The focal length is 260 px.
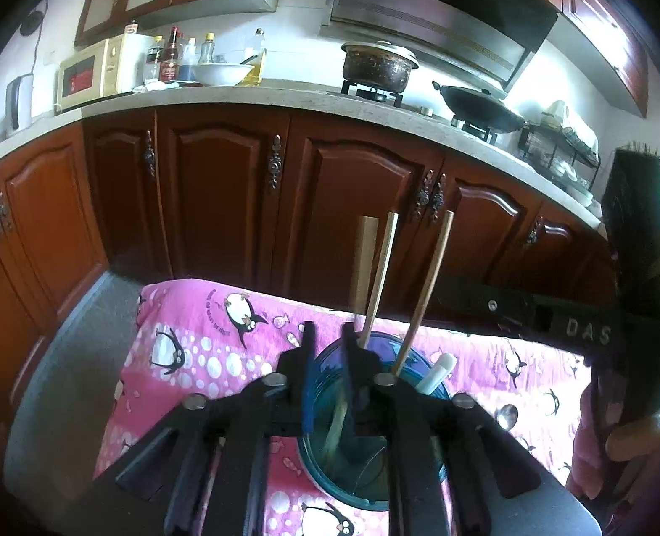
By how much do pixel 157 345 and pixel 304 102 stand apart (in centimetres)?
55.8

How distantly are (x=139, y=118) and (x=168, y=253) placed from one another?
1.608 feet

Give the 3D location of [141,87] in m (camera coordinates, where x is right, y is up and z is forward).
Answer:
(-0.629, 0.610, 0.528)

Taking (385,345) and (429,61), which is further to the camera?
(429,61)

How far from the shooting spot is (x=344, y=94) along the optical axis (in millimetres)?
596

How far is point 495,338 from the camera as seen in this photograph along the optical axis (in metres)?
0.316

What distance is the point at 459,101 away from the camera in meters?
0.673

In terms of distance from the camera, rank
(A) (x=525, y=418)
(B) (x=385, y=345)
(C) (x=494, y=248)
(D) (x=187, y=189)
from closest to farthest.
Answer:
(B) (x=385, y=345) → (A) (x=525, y=418) → (D) (x=187, y=189) → (C) (x=494, y=248)

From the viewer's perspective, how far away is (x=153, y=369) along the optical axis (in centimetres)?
22.6

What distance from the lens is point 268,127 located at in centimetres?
55.9

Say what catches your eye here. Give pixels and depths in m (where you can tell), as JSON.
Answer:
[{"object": "pink penguin-print cloth", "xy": [212, 352], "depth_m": 0.254}, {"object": "round blue-green plastic cup", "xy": [351, 465]}]

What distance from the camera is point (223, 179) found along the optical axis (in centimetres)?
64.7

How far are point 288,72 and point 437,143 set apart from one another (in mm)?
775

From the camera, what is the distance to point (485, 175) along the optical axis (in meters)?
0.593

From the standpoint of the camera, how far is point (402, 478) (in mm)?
40

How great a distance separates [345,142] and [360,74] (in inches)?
11.22

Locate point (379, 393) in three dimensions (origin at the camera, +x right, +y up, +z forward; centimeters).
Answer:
(1.5, -3.9, 7.2)

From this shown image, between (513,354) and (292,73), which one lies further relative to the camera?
(292,73)
